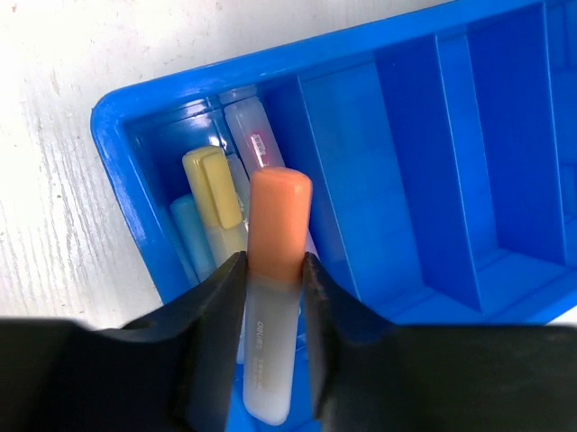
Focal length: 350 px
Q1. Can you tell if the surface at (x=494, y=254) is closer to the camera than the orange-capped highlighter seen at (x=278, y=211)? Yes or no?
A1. No.

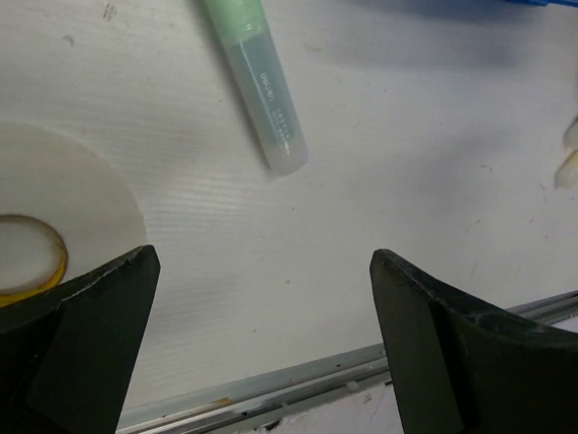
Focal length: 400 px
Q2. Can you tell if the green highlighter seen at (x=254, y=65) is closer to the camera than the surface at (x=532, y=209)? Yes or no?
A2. Yes.

